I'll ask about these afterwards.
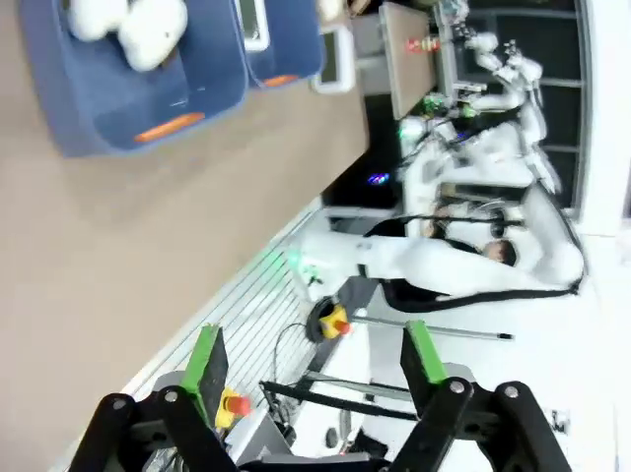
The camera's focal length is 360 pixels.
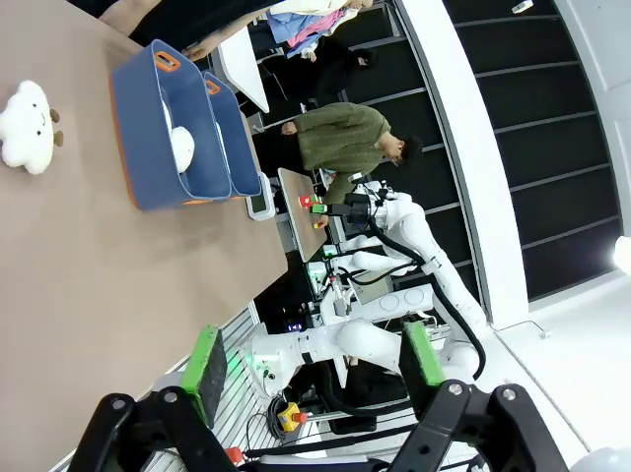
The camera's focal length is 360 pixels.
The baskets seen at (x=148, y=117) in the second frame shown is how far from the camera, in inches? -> ~18.4 inches
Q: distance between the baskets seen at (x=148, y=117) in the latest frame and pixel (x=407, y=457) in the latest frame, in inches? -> ~20.9 inches
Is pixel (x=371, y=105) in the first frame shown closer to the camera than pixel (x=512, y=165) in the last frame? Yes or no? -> Yes
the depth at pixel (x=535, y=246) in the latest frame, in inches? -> ~162.1 inches
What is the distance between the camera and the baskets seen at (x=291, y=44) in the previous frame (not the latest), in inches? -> ~19.9 inches
